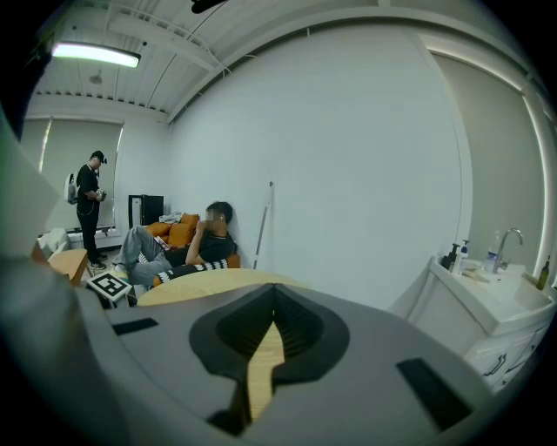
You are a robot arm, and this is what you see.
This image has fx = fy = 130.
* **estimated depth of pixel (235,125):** 990 millimetres
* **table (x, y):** (199,286)
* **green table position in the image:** Not in the image
